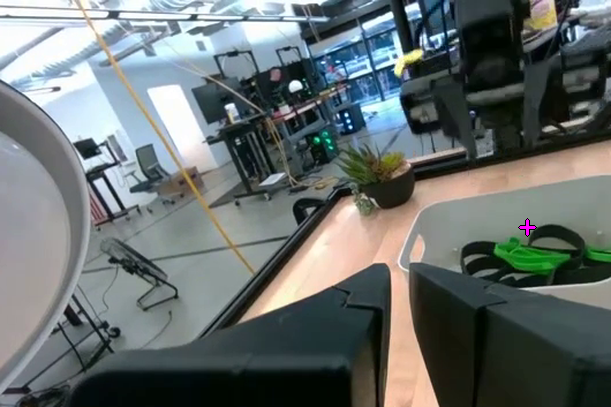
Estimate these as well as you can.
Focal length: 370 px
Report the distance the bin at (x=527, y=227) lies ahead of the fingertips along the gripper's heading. Around 26.0 cm.
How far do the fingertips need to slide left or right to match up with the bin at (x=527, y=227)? 16.1 cm to the right.
